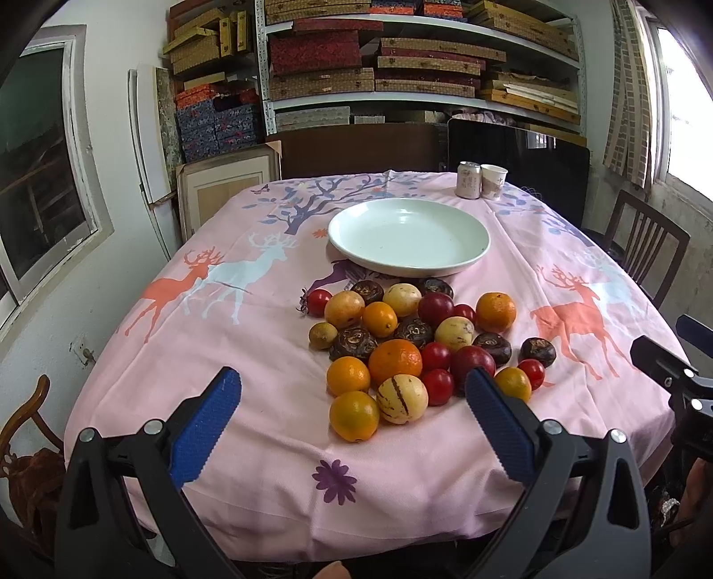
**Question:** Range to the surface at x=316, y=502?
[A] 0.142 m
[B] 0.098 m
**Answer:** A

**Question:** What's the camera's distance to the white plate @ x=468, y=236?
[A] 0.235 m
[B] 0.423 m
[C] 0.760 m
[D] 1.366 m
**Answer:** B

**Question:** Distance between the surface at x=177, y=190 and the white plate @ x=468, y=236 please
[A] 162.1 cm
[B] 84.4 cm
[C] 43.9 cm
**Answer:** A

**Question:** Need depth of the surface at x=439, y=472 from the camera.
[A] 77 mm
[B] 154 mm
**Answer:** B

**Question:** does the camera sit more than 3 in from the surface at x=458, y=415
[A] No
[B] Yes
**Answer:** B

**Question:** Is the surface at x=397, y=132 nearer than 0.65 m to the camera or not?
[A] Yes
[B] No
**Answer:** B

